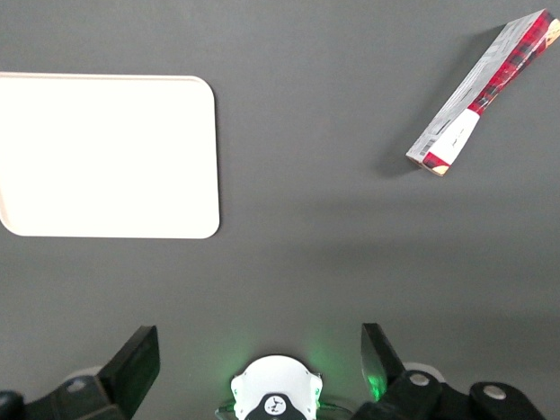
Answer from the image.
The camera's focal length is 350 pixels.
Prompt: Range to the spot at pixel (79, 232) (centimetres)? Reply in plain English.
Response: The spot at pixel (79, 232) sits 62 centimetres from the camera.

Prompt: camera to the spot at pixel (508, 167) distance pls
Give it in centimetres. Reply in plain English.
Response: In camera coordinates, the spot at pixel (508, 167) has a depth of 55 centimetres.

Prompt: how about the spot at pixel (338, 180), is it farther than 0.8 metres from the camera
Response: nope

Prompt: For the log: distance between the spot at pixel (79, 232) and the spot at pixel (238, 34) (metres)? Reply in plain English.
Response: Taking depth into account, the spot at pixel (79, 232) and the spot at pixel (238, 34) are 0.43 metres apart.

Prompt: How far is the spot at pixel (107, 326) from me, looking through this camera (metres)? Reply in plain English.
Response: The spot at pixel (107, 326) has a depth from the camera of 0.68 metres.

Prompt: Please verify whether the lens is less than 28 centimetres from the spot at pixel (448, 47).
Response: nope

